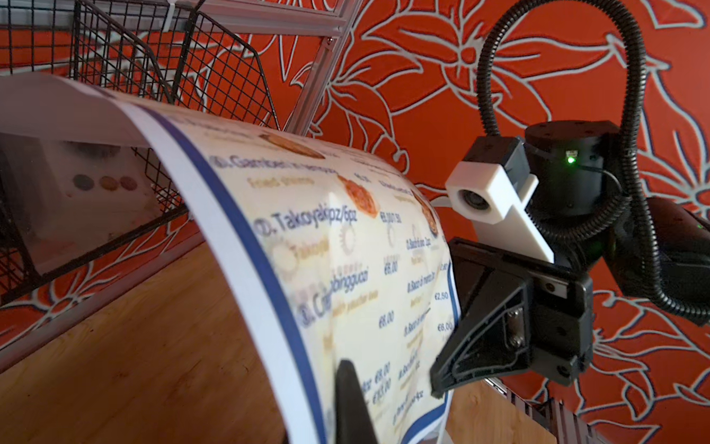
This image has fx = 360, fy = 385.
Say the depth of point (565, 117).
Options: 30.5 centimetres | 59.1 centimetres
59.1 centimetres

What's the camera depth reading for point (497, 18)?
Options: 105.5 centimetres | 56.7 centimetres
56.7 centimetres

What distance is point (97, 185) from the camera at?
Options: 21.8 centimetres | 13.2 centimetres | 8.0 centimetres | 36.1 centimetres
21.8 centimetres

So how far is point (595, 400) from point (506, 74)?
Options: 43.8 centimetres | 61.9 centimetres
61.9 centimetres

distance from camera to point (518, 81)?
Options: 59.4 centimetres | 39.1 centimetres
59.4 centimetres

